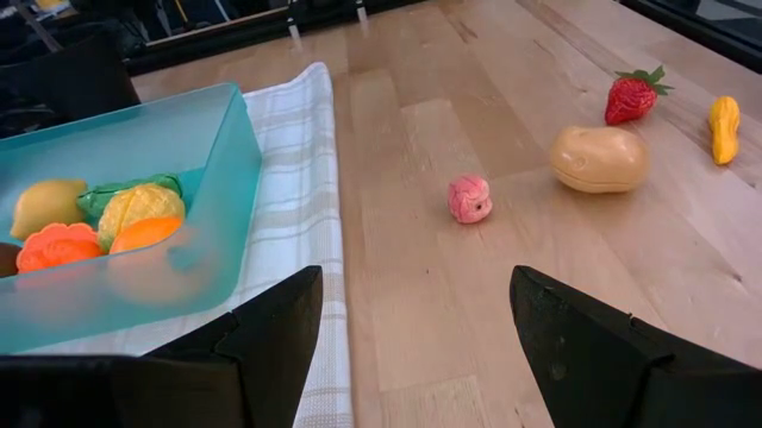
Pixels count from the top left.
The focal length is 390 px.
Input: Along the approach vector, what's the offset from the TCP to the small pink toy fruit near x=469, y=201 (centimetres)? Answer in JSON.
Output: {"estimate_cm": 13.3}
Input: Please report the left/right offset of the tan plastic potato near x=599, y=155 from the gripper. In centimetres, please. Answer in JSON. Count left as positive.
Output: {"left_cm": -11.5}
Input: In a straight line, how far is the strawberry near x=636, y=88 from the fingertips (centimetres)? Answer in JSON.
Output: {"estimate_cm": 26.2}
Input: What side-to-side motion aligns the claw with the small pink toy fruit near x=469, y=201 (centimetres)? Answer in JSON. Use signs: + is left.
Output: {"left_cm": -4.2}
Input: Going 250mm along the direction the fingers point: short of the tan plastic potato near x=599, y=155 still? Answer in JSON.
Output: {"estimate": false}
